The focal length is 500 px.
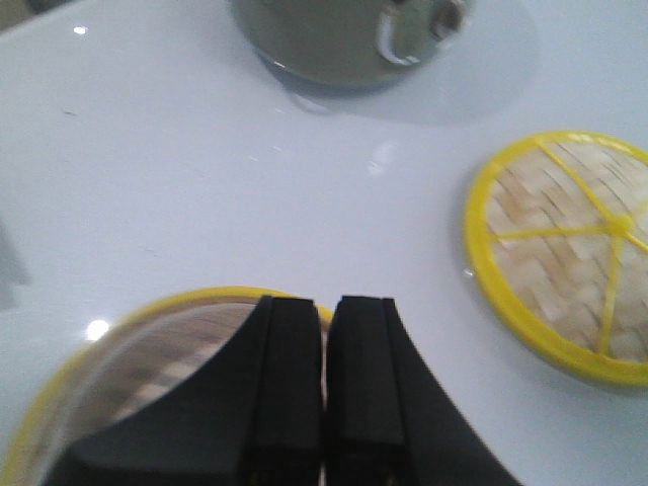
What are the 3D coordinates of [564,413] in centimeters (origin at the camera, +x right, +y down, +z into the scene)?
(17.7, 14.2, 36.9)

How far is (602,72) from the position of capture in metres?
0.53

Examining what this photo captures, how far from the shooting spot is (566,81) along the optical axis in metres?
0.53

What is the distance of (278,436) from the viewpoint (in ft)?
0.24

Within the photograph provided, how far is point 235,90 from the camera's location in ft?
1.66

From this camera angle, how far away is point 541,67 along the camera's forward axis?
1.752 ft

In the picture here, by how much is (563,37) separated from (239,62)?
35.8 centimetres

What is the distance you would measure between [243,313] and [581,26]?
51.2 centimetres

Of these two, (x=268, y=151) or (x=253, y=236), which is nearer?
(x=253, y=236)

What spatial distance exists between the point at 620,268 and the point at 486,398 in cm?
14.3

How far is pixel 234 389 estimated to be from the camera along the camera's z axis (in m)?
0.08

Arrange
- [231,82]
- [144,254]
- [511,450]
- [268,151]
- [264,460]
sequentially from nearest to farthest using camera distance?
[264,460] → [511,450] → [144,254] → [268,151] → [231,82]

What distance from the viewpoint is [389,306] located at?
10.8 centimetres

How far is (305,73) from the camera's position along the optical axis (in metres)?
0.47

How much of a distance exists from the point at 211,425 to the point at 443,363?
0.34 m

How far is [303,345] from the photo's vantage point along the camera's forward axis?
0.09m

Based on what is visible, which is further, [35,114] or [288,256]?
[35,114]

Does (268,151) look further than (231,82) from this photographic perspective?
No

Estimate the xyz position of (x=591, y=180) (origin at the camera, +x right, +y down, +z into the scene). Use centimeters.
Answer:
(22.6, -3.4, 42.3)

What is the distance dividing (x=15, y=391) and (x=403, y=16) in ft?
1.37

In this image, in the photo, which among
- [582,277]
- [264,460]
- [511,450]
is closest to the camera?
[264,460]

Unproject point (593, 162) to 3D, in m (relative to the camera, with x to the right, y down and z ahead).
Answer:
(0.236, -0.051, 0.439)

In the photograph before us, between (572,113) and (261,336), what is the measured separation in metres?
0.51
